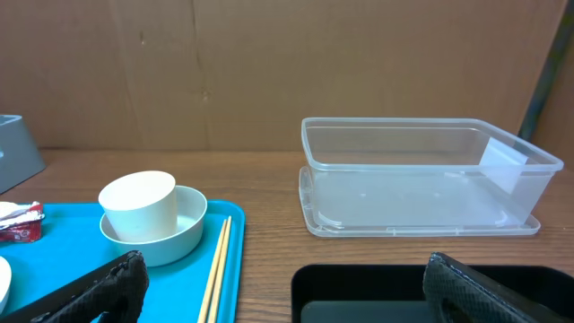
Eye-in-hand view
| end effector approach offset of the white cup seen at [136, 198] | 19 cm |
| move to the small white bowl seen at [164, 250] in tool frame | left by 13 cm, down by 15 cm, forward by 18 cm |
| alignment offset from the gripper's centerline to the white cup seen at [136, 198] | left by 16 cm, down by 10 cm |
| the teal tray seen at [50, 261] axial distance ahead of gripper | 19 cm |
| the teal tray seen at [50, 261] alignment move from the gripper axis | left by 28 cm, down by 18 cm |
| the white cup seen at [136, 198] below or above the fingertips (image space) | above |
